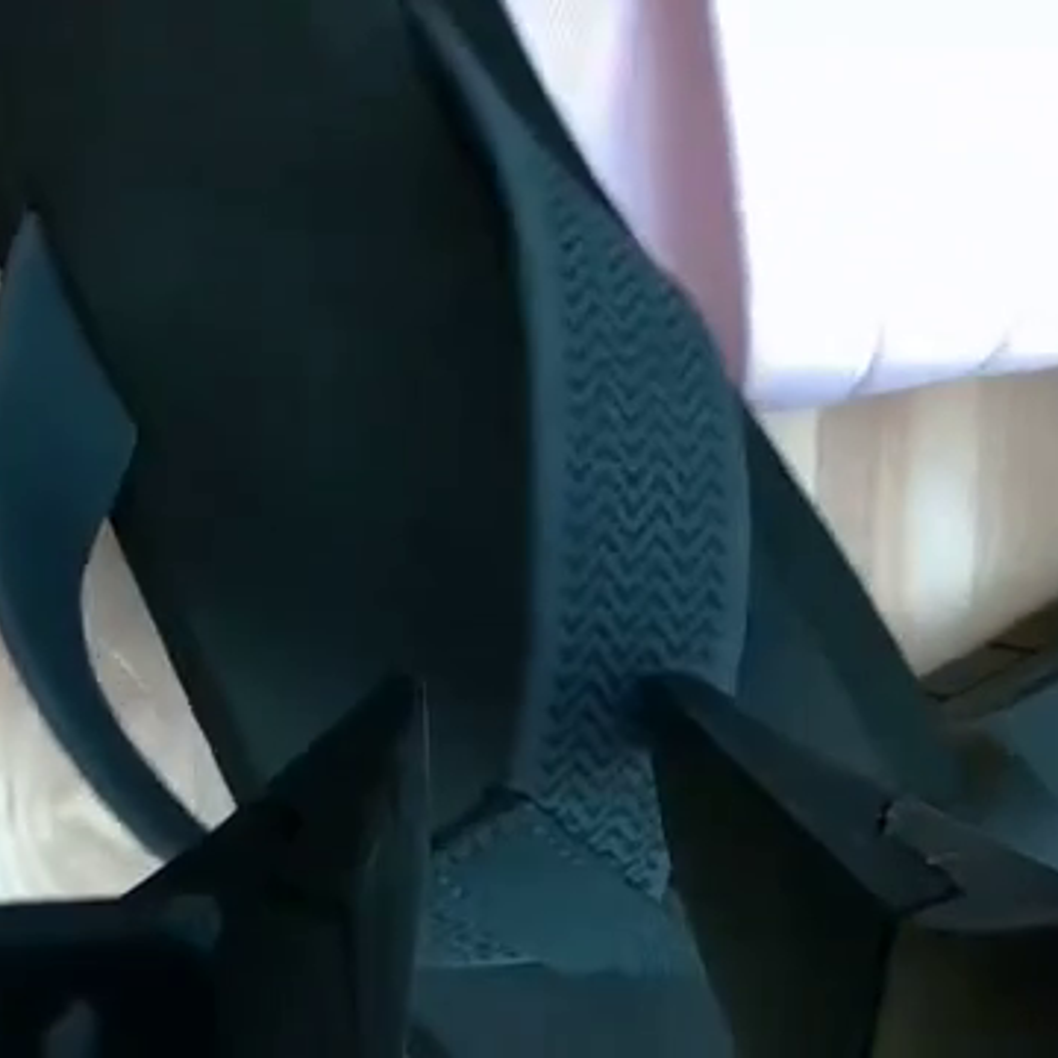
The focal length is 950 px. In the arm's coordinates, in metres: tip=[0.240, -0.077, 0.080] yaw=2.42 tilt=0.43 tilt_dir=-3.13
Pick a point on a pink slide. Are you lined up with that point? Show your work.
Pink slide: pixel (871, 160)
Going straight down, the gripper lands at: (545, 704)
Gap right in the picture ≈ 0.075 m
Gap up in the picture ≈ 0.080 m
Picture right, in the arm's axes = (cos(yaw), sin(yaw)) = (cos(2.42), sin(2.42)) = (-0.751, 0.661)
Picture up, in the arm's axes = (-sin(yaw), cos(yaw)) = (-0.661, -0.751)
Move = gap right · picture right + gap up · picture up = 0.075 · (-0.751, 0.661) + 0.080 · (-0.661, -0.751) = (-0.109, -0.011) m
Target = tip + move = (0.240, -0.077) + (-0.109, -0.011) = (0.131, -0.088) m
Distance to move = √((-0.109)² + (-0.011)²) = 0.110 m
Lined up (within 0.02 m)? 0.110 ≥ 0.02, so no
